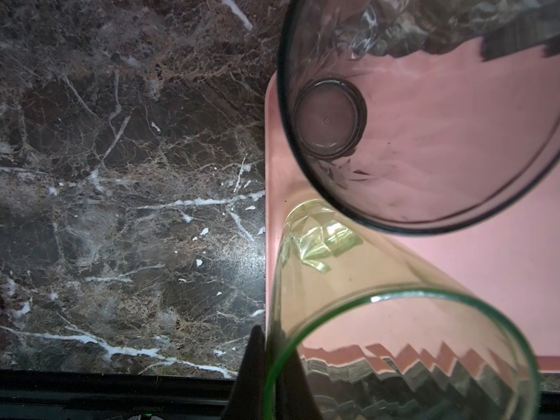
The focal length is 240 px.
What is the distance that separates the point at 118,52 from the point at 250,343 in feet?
0.741

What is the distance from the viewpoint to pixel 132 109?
19.3 cm

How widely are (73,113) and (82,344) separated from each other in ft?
0.737

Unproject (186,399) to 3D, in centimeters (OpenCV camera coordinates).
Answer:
(-10.7, 20.0, 26.8)

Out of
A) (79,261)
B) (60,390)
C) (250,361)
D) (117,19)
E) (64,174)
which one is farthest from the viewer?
(60,390)

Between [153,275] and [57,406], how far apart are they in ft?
0.674

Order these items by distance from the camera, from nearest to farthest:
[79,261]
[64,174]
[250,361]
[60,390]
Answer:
[250,361], [64,174], [79,261], [60,390]

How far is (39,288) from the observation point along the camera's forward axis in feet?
0.762

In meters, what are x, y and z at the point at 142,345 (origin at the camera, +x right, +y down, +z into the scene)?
(-0.148, 0.136, 0.251)

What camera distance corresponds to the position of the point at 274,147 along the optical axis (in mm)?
199

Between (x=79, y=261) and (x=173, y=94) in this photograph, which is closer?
(x=173, y=94)

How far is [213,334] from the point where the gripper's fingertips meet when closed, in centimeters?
18.3

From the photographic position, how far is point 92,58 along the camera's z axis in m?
0.183

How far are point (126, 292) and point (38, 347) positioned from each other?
0.125 meters

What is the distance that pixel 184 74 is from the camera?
0.616 feet

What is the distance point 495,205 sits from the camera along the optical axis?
71 mm

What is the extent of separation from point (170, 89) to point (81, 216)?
141 millimetres

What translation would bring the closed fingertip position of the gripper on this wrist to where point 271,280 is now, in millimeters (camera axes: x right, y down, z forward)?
(-4, 16, 137)

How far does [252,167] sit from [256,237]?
0.061 metres

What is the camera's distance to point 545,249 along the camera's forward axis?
0.754 feet

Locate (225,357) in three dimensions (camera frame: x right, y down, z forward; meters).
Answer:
(-0.059, 0.149, 0.257)

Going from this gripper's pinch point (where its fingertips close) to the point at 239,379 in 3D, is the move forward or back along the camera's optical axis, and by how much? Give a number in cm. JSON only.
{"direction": "back", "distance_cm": 2.7}

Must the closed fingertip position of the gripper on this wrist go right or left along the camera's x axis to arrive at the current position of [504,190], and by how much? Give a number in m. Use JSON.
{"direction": "right", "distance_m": 0.070}

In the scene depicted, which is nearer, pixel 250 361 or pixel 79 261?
pixel 250 361

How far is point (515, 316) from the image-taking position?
0.247 meters

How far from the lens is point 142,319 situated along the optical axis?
243 millimetres

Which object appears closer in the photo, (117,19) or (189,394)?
(117,19)
